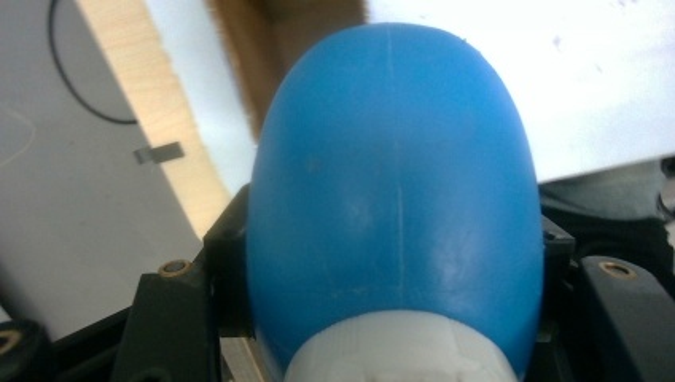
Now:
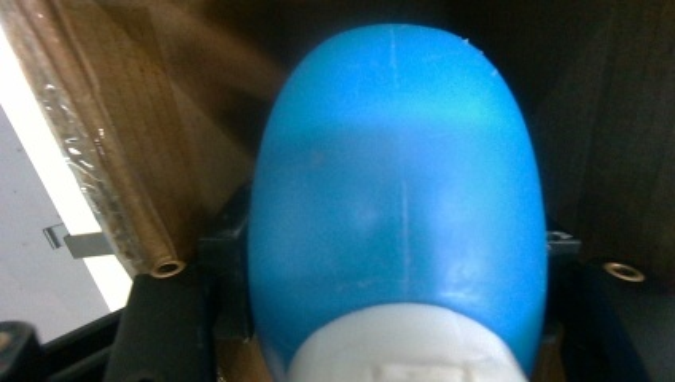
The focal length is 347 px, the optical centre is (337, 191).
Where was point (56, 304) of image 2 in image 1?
[114, 274]
